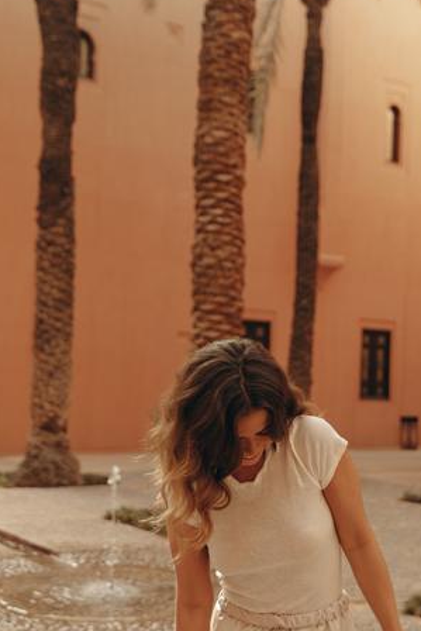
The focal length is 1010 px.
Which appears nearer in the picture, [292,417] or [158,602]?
[292,417]

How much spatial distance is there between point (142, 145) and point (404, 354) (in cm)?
769

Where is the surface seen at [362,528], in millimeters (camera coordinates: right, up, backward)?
(333, -468, -2186)

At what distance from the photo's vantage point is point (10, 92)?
17.9 metres

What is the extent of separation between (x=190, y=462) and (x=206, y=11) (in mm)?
9245

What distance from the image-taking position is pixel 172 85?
778 inches

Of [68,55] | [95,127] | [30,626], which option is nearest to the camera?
[30,626]

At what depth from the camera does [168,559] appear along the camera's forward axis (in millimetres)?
7883

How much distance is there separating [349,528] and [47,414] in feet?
36.3

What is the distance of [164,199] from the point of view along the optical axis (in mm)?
19515

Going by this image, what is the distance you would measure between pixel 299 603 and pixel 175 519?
1.09 feet

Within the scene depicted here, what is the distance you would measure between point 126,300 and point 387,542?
10.7 metres

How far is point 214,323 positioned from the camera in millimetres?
9806

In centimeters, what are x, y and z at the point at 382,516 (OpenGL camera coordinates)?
(186, -218, -1083)

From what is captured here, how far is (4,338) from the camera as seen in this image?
17594mm

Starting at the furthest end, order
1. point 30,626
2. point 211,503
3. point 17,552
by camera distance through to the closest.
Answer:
point 17,552 > point 30,626 > point 211,503

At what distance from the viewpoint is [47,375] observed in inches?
513

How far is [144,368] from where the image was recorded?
1907 cm

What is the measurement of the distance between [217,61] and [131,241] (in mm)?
9124

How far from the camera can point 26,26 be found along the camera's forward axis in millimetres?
18111

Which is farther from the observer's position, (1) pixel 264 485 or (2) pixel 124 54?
(2) pixel 124 54

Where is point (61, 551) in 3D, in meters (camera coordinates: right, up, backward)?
(-1.20, -1.89, -8.06)

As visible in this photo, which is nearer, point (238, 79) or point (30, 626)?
point (30, 626)
